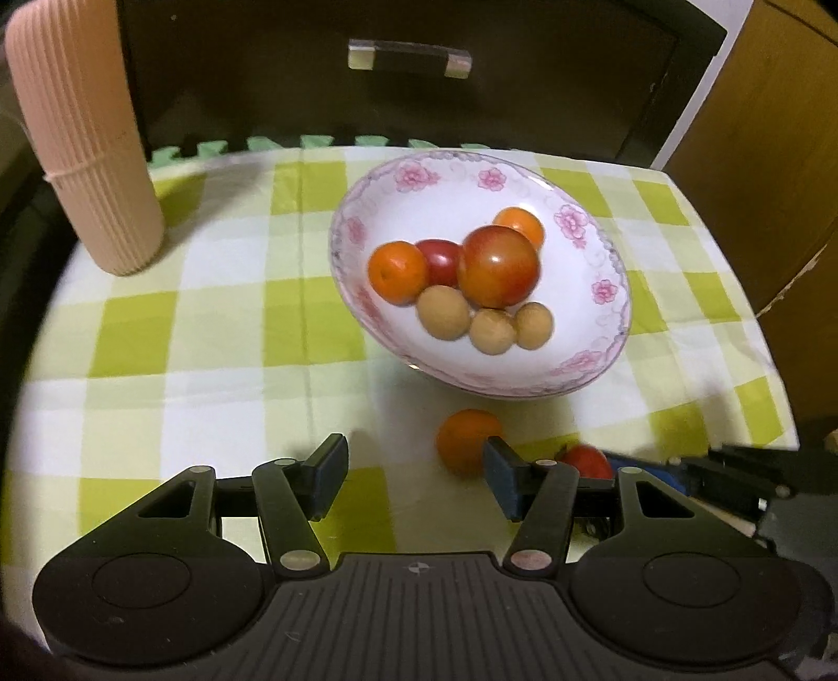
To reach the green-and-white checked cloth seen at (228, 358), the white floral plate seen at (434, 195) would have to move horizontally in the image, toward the left.
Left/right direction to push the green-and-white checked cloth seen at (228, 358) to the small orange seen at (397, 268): right.
